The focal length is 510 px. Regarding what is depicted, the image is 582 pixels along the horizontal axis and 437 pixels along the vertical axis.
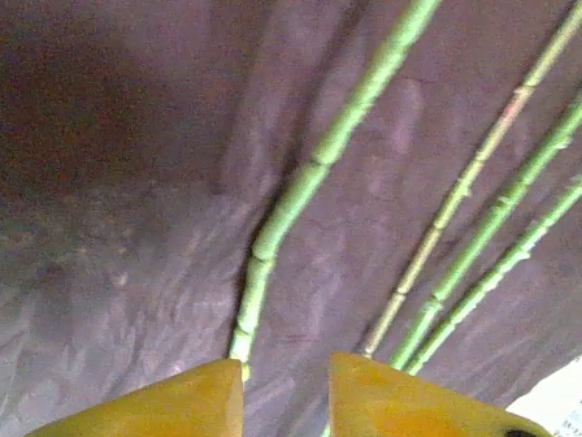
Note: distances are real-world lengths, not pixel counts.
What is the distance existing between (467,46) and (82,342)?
0.113 metres

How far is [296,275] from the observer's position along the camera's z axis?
0.450 ft

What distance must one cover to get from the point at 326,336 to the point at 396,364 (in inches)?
2.42

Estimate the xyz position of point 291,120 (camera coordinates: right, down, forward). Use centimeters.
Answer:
(0.0, -2.0, 10.5)

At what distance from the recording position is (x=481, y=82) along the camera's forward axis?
13.8cm

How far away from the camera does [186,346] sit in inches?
4.98

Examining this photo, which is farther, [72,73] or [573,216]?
[573,216]

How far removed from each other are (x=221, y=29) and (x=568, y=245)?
0.800 feet

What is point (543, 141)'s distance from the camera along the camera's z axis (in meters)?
0.182

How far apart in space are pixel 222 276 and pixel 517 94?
4.11 inches

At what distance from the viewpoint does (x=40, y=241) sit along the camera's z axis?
0.282 feet

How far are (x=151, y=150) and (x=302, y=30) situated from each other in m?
0.036

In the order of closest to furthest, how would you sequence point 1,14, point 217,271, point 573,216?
point 1,14 → point 217,271 → point 573,216

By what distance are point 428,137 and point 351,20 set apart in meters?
0.049

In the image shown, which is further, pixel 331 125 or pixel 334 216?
pixel 334 216

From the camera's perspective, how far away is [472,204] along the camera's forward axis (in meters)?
0.176

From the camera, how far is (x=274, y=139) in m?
0.105

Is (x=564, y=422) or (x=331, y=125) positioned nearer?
(x=331, y=125)

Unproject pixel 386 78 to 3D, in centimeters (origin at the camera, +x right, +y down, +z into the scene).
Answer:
(2.2, -3.2, 11.4)

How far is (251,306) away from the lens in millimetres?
131

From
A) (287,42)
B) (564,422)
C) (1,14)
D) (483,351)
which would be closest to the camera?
(1,14)

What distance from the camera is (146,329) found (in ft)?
0.375

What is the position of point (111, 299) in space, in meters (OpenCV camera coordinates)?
(-0.037, 0.017, 0.103)
